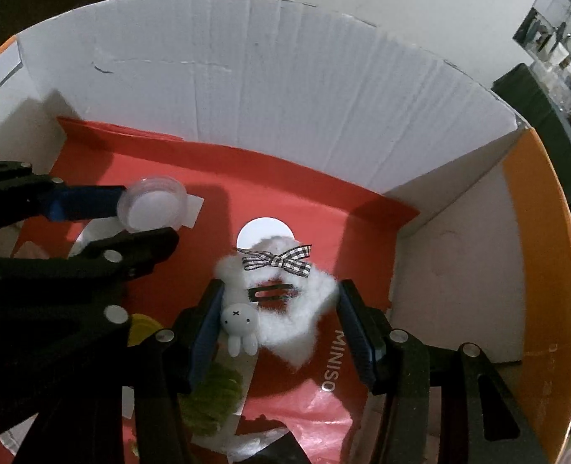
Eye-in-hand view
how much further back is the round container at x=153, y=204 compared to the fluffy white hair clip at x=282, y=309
2 cm
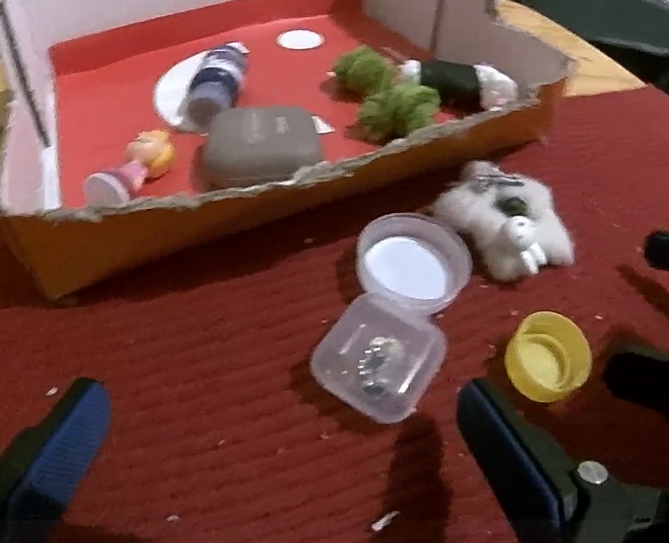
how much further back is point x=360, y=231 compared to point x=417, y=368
5 cm
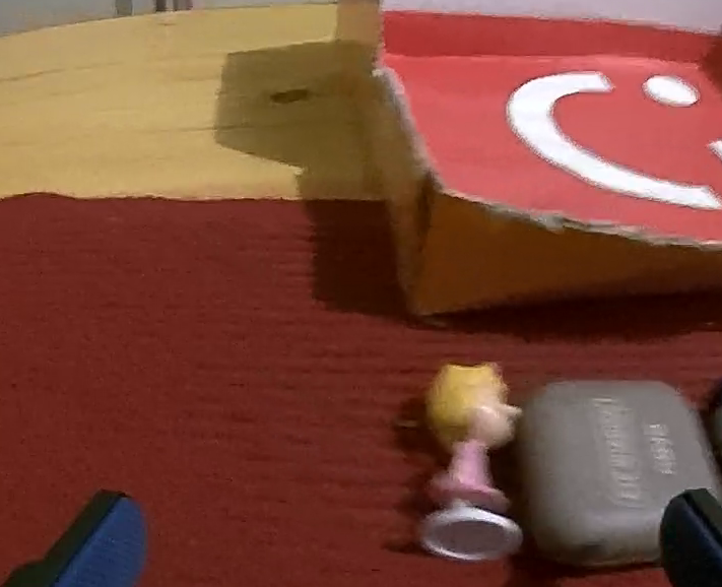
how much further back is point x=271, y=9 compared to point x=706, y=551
34 cm
